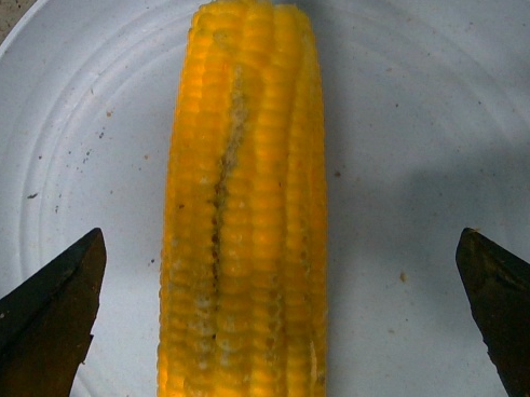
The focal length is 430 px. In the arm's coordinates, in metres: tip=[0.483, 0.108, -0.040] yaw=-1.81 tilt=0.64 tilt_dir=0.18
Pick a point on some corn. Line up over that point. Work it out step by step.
Corn: at (244, 304)
Spot straight below the gripper: (275, 236)
Offset right in the image: about -0.007 m
Offset up in the image: about -0.017 m
Image right, in the arm's axes = (cos(yaw), sin(yaw)) = (cos(-1.81), sin(-1.81)) = (-0.237, -0.972)
Image up, in the arm's axes = (-sin(yaw), cos(yaw)) = (0.972, -0.237)
Move = offset right * image right + offset up * image up = -0.007 * (-0.237, -0.972) + (-0.017) * (0.972, -0.237) = (-0.015, 0.011) m
Target = tip + move = (0.483, 0.108) + (-0.015, 0.011) = (0.468, 0.119) m
Length of the move = sqrt((-0.015)^2 + 0.011^2) = 0.019 m
Already lined up (within 0.02 m)? 0.019 < 0.02, so yes
